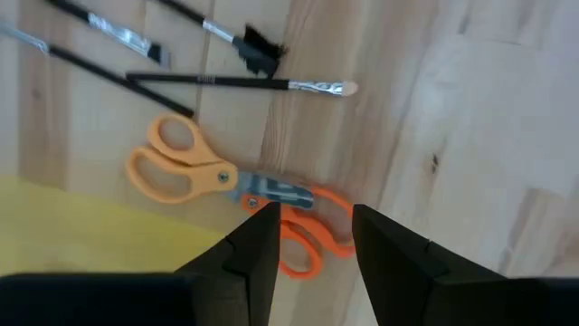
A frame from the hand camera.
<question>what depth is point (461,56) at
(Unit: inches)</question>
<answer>Its depth is about 6.2 in.</answer>
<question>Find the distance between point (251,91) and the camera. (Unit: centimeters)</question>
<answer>Around 17.8 cm.</answer>
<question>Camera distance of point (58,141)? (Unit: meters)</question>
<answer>0.205 m or so.</answer>
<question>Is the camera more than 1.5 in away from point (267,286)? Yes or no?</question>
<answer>yes</answer>
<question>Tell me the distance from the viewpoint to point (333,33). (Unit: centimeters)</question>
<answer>16.5 cm.</answer>
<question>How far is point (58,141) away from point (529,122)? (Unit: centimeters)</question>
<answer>I'd say 29.7 cm.</answer>
